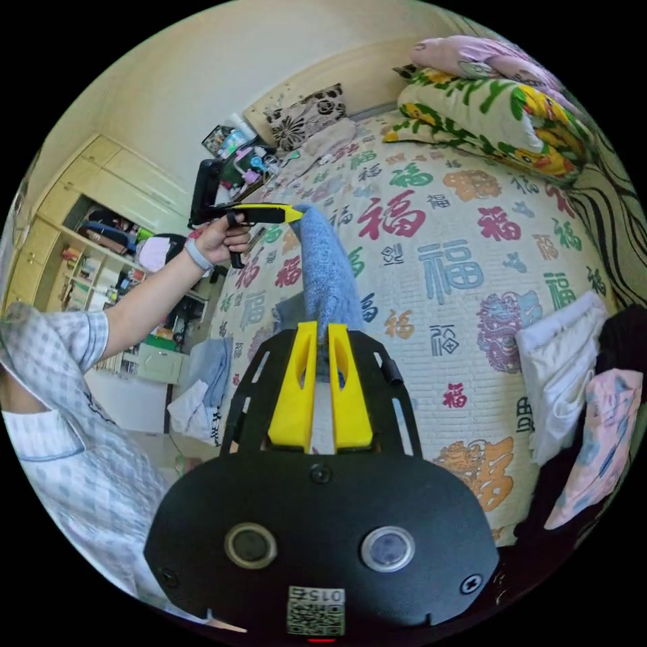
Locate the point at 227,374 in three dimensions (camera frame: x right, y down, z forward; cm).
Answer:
(-36.9, 17.9, 66.3)

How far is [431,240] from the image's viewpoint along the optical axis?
0.40 metres

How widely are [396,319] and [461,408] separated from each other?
0.23 metres

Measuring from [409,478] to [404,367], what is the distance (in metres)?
0.34

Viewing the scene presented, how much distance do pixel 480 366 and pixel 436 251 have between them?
278 mm

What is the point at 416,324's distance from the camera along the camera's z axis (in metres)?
0.37

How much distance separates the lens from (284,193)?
95.8 centimetres

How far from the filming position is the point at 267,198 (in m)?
1.06

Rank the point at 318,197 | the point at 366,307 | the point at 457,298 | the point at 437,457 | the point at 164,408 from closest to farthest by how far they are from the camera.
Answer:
1. the point at 437,457
2. the point at 457,298
3. the point at 366,307
4. the point at 318,197
5. the point at 164,408

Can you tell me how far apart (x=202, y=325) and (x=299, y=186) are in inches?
75.77

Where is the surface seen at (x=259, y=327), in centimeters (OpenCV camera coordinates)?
(-22.7, 0.0, 64.7)

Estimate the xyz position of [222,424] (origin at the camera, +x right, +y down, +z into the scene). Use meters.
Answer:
(-0.382, 0.363, 0.602)

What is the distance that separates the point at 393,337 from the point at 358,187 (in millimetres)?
607

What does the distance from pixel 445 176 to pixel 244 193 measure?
1.67 meters

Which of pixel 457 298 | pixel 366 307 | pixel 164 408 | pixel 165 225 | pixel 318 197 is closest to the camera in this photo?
pixel 457 298

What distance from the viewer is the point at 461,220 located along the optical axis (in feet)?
1.20

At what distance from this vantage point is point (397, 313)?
1.298 ft

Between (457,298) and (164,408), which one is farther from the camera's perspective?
(164,408)

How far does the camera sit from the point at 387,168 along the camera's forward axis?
55.9 cm

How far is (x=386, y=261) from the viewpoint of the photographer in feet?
1.47

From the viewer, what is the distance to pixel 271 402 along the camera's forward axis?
0.07m

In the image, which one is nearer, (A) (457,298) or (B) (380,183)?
(A) (457,298)

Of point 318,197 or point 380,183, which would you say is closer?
point 380,183
